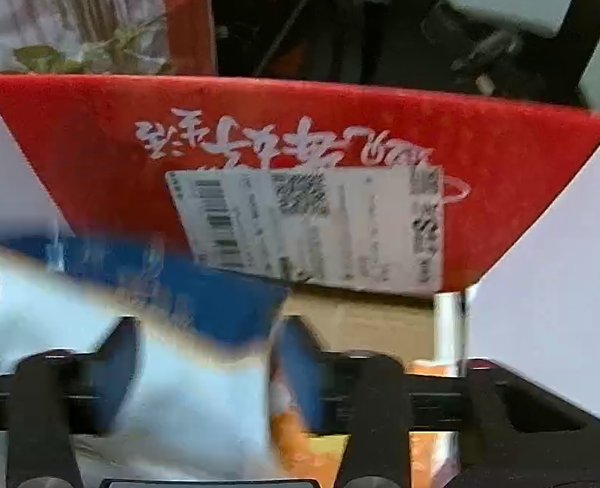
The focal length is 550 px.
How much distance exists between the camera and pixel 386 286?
283 mm

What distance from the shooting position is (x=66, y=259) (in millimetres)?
250

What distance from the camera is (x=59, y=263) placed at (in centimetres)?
24.8

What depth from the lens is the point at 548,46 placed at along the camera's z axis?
0.714 meters

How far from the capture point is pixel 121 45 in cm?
73.6

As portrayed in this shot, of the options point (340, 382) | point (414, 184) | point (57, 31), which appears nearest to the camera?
point (340, 382)

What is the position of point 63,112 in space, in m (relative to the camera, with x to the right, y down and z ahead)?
(-0.115, -0.064, 0.249)

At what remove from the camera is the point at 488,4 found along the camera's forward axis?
0.976m

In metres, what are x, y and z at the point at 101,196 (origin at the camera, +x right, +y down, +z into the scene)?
(-0.106, -0.025, 0.283)

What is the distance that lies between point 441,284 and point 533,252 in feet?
0.186

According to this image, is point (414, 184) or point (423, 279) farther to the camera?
point (423, 279)

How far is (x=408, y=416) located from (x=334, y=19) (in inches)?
35.10

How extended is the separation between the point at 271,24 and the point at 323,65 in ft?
0.391

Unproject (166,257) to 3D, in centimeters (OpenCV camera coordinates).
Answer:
(-6.1, 0.7, 25.3)

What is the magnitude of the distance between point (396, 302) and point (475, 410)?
214 millimetres

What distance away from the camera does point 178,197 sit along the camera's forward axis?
27.2cm

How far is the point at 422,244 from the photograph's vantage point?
0.853ft

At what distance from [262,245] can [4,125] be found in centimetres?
15.2

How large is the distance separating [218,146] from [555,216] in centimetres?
15.3

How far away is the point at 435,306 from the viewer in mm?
287

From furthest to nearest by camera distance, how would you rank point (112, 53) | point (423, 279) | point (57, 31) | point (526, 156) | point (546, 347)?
point (112, 53)
point (57, 31)
point (423, 279)
point (526, 156)
point (546, 347)

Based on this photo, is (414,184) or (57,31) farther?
(57,31)

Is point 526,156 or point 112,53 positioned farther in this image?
point 112,53
